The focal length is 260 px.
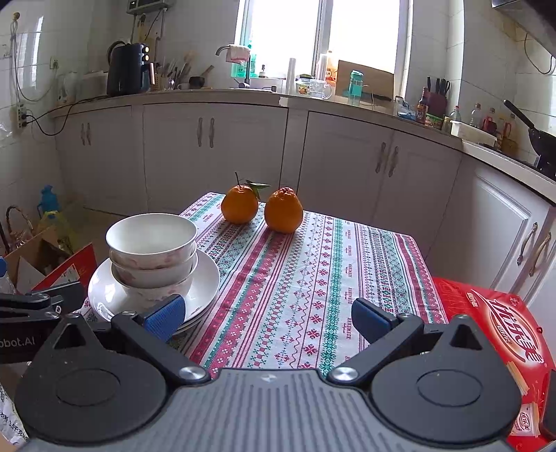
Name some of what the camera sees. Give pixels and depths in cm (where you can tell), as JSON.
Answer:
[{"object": "red box", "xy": [500, 334]}, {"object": "patterned tablecloth", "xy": [313, 271], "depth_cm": 44.3}]

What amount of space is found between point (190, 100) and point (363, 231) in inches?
37.85

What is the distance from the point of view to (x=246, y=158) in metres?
1.157

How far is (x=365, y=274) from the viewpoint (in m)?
0.450

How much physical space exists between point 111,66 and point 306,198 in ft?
4.303

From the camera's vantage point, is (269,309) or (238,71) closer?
(269,309)

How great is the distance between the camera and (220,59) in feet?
4.382

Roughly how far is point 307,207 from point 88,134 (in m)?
1.373

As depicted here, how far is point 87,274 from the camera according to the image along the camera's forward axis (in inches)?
30.11

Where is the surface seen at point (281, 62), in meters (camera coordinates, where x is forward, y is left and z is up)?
(1.370, -0.080, 1.123)

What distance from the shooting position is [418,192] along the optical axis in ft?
3.498

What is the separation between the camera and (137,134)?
1170mm

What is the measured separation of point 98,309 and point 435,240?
1403 millimetres

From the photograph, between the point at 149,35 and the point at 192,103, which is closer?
the point at 192,103

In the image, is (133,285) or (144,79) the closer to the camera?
(133,285)

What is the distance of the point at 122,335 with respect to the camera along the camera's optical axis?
72mm

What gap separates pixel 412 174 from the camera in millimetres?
1034

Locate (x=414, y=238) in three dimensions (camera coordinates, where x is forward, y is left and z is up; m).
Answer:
(1.184, -0.749, 0.000)
